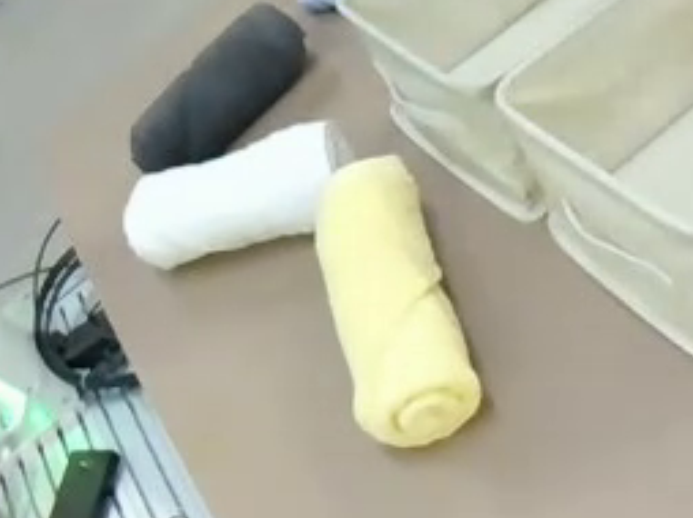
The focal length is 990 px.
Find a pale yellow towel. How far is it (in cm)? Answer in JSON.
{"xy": [416, 385], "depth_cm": 62.7}
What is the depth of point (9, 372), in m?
1.028
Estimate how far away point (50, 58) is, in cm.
310.5
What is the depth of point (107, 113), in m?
1.097
